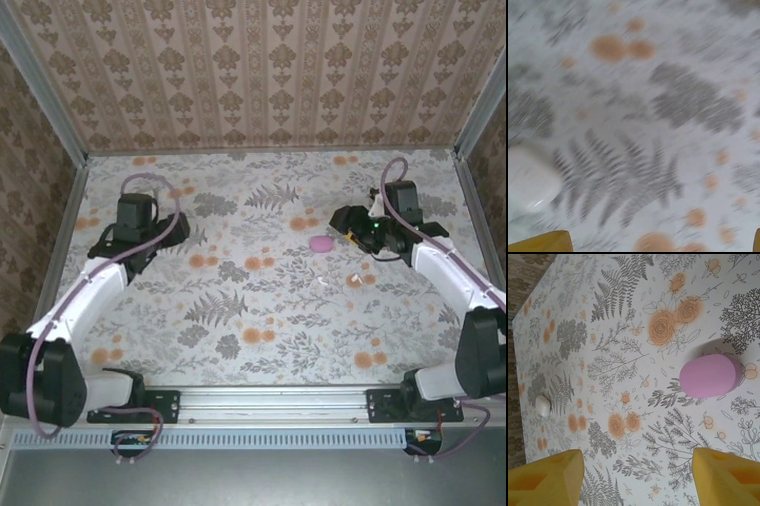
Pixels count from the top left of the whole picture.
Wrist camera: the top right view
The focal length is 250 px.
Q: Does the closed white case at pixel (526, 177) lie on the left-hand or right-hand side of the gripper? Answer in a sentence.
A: Aligning the TCP with the closed white case at pixel (526, 177) requires a shift to the left.
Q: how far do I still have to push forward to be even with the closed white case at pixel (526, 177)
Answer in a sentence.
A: The forward offset of the closed white case at pixel (526, 177) from the gripper's fingertips along the gripper's axis is 113 millimeters.
